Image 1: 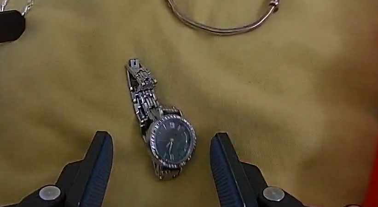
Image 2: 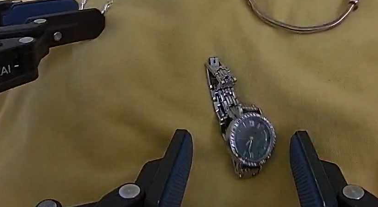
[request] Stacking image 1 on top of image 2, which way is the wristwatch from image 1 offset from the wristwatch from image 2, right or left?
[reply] left
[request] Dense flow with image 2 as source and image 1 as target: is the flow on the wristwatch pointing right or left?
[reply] left
